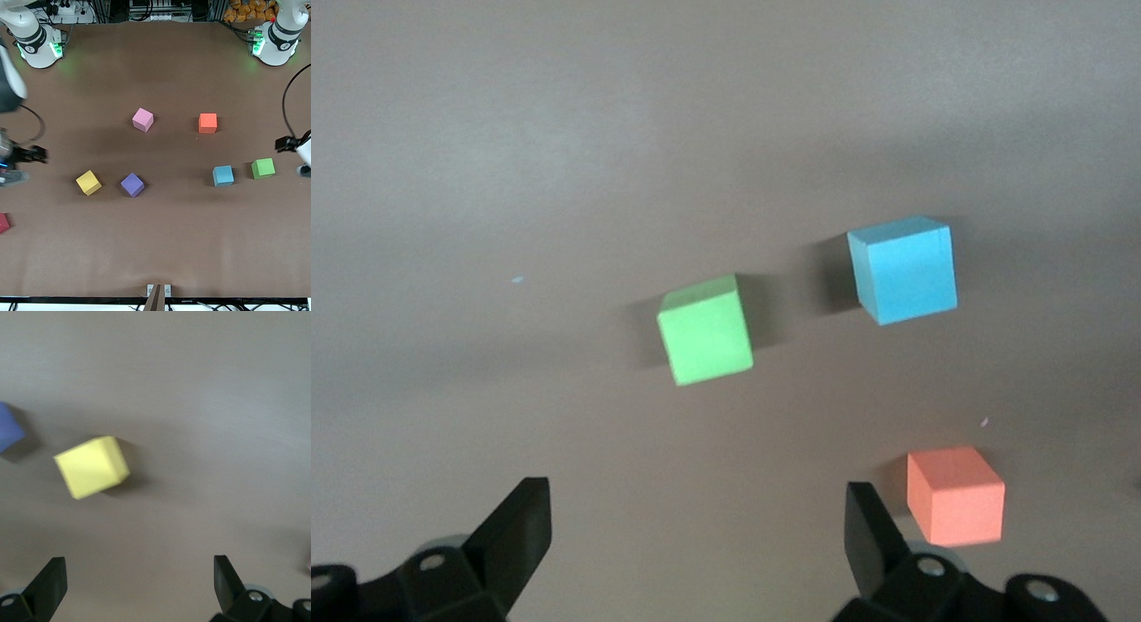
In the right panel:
Of the pair pixel x=831, y=548 and the green cube at x=704, y=332, the one farther out is pixel x=831, y=548.
Looking at pixel x=387, y=512 and the light blue block at x=902, y=268, what sits nearer the lens is the light blue block at x=902, y=268.
The 3D distance between the light blue block at x=902, y=268 and the green cube at x=704, y=332 comes to 14.9 centimetres.
